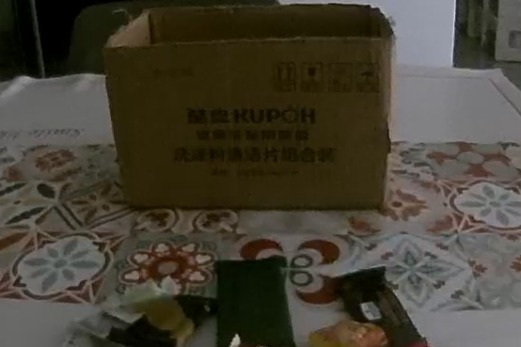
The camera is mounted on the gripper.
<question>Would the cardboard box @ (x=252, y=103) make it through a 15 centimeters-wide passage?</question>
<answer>Nope.</answer>
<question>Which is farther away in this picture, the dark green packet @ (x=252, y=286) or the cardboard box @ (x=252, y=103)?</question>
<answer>The cardboard box.</answer>
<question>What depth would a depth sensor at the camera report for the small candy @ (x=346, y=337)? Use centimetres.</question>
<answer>~33 centimeters.</answer>
